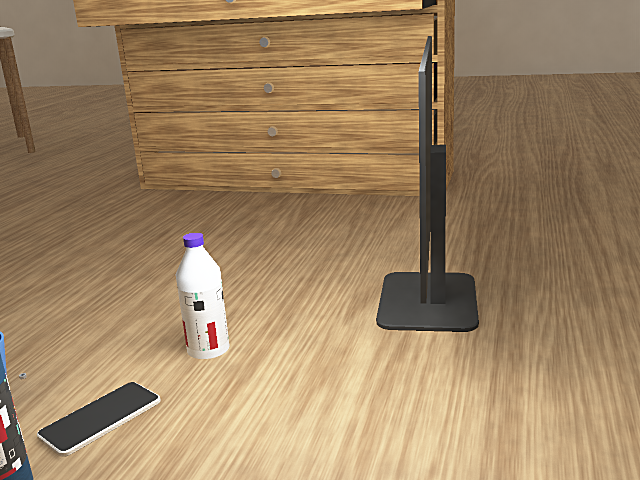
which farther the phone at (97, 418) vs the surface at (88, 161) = surface at (88, 161)
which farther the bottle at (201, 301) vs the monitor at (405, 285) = monitor
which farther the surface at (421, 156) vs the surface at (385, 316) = surface at (385, 316)
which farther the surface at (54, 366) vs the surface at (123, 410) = surface at (54, 366)
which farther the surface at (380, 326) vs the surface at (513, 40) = surface at (513, 40)
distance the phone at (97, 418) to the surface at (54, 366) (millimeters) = 200
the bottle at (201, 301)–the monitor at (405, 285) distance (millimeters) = 407
